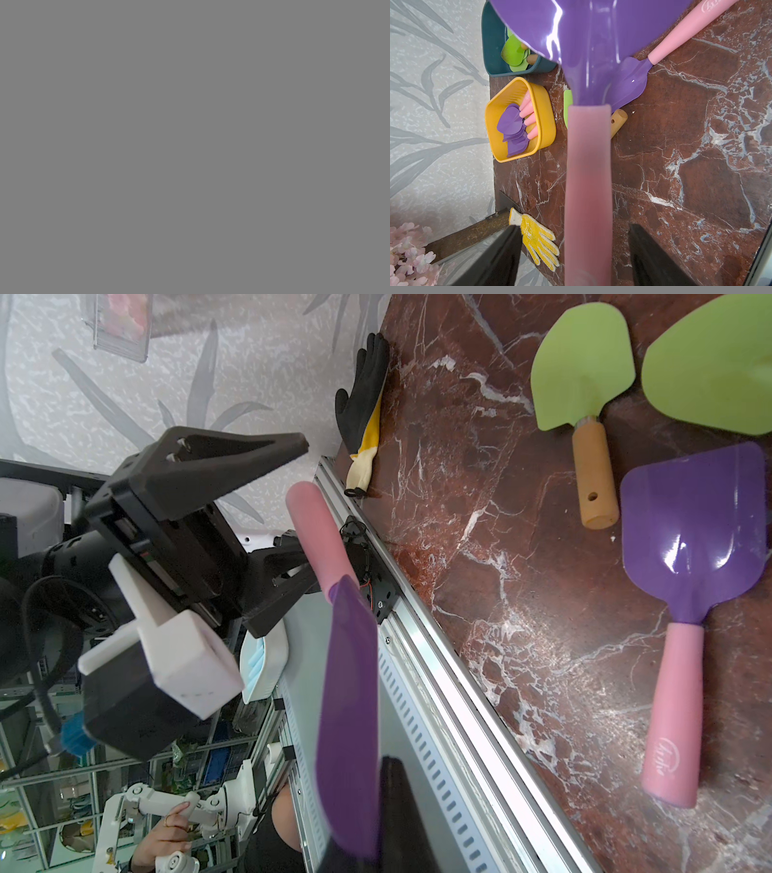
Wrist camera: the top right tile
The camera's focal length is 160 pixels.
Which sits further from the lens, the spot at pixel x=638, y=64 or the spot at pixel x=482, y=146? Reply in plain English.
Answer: Looks like the spot at pixel x=482, y=146.
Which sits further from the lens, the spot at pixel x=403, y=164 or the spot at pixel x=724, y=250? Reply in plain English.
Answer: Looks like the spot at pixel x=403, y=164.
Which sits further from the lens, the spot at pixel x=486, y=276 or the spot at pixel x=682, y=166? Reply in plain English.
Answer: Looks like the spot at pixel x=682, y=166.
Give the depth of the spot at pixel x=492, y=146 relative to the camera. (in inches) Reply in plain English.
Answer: 18.6 inches.
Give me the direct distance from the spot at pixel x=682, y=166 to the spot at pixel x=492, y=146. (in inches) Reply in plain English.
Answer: About 18.7 inches, straight-line.
